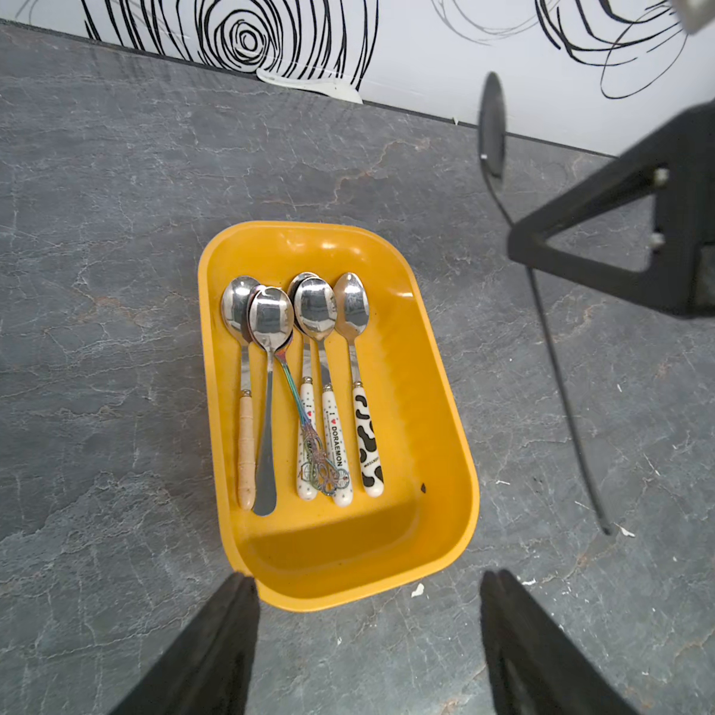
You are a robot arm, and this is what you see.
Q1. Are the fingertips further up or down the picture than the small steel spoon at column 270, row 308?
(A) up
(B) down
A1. (B)

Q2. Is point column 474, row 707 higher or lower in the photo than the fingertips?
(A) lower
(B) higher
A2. (A)

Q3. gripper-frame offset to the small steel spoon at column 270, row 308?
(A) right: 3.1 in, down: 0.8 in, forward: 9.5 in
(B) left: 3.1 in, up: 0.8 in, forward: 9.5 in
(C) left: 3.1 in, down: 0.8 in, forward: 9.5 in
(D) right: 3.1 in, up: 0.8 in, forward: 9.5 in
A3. (C)

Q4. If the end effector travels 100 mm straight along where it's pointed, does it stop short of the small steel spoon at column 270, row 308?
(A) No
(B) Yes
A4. (B)

